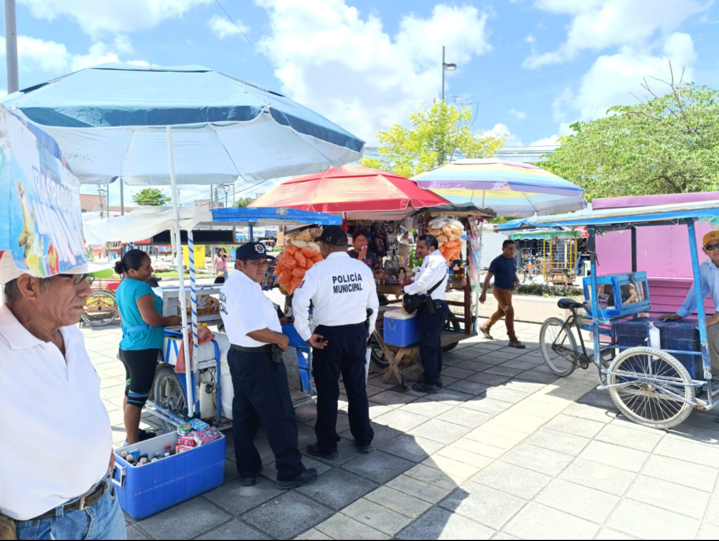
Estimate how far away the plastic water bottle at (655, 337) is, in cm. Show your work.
Opposite edges: (653, 322), (655, 348)
Real size ≈ 25.8 cm
Size in pixels = √((655 − 653)² + (348 − 322)²) = 26 px
Focal length ≈ 470 px
Depth = focal length × real size / size in pixels = 470 × 25.8 / 26 = 466.4 cm
